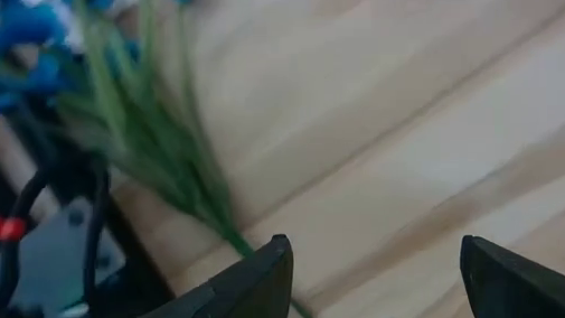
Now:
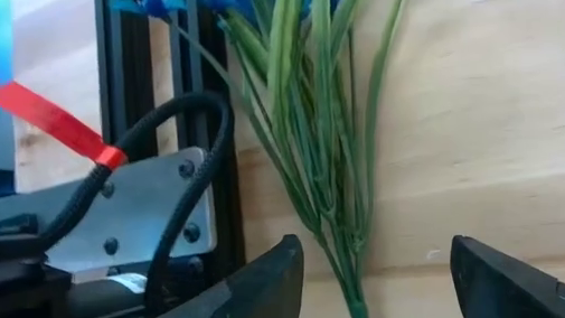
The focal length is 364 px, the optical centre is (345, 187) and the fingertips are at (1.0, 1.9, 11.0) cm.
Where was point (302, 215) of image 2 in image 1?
[181, 209]
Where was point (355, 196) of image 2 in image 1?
[211, 180]
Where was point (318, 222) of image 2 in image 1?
[192, 207]
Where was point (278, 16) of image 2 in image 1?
[98, 82]
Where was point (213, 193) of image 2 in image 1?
[109, 226]
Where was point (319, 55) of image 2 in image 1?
[141, 98]
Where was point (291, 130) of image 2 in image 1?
[147, 156]
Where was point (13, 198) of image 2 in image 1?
out of view
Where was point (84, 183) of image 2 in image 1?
[2, 257]
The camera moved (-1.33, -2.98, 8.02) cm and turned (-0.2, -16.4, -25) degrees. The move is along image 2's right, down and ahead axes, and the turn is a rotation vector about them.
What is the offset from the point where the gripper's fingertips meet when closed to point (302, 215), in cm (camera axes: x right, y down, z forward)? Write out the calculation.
In image 1: (181, 209)
Lens distortion: small
Without the rotation = (181, 209) rotated by (0.2, 16.4, 25) degrees = (298, 162)
Shift in y = 162 - 215 = -53 px
Pixels from centre = 162 - 187 = -25 px
Depth = (focal length * move down - pixels from centre * move ahead) / shift = (364 * (-2.98) - (-25) * 8.02) / (-53) = (-1084.72 - (-200.5)) / (-53) = -884.22 / (-53) = 16.7 cm
Right of the camera = (x - centre x) * depth / focal length = (302 - 345) * 16.7 / 364 = -2.0 cm
Down from the camera = (y - centre y) * depth / focal length = (215 - 187) * 16.7 / 364 = 1.3 cm
From the fingertips = (right, down, depth) - fingertips = (-2.0, 1.3, 16.7) - (1.0, 1.9, 11.0) = (-3.0, -0.6, 5.7) cm
Between the fingers? no
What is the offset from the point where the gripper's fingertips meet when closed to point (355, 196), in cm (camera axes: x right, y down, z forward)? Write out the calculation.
In image 1: (211, 180)
Lens distortion: small
Without the rotation = (211, 180) rotated by (0.2, 16.4, 25) degrees = (332, 148)
Shift in y = 148 - 196 = -48 px
Pixels from centre = 148 - 187 = -39 px
Depth = (focal length * move down - pixels from centre * move ahead) / shift = (364 * (-2.98) - (-39) * 8.02) / (-48) = (-1084.72 - (-312.78)) / (-48) = -771.94 / (-48) = 16.1 cm
Right of the camera = (x - centre x) * depth / focal length = (355 - 345) * 16.1 / 364 = 0.4 cm
Down from the camera = (y - centre y) * depth / focal length = (196 - 187) * 16.1 / 364 = 0.4 cm
From the fingertips = (right, down, depth) - fingertips = (0.4, 0.4, 16.1) - (1.0, 1.9, 11.0) = (-0.6, -1.5, 5.1) cm
Between the fingers? no
